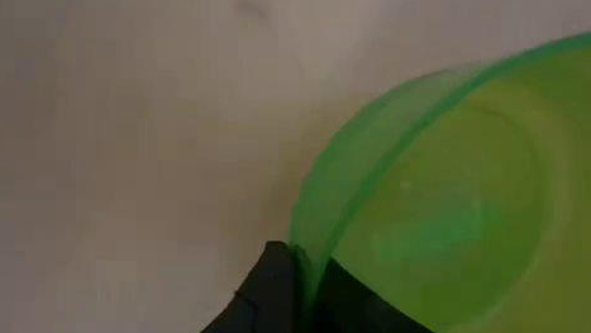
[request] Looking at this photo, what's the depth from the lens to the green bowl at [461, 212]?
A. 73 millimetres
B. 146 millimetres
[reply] B
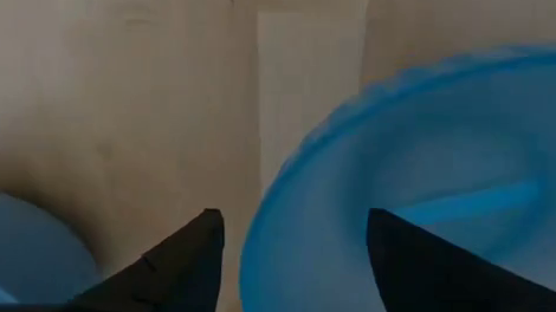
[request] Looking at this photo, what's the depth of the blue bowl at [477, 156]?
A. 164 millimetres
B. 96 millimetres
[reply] A
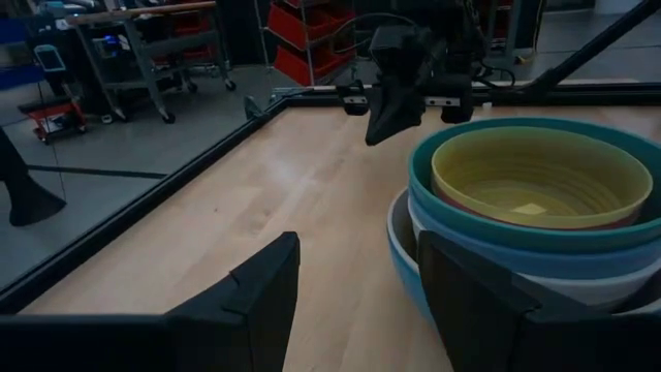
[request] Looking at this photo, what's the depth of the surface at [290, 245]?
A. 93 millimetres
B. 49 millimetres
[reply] A
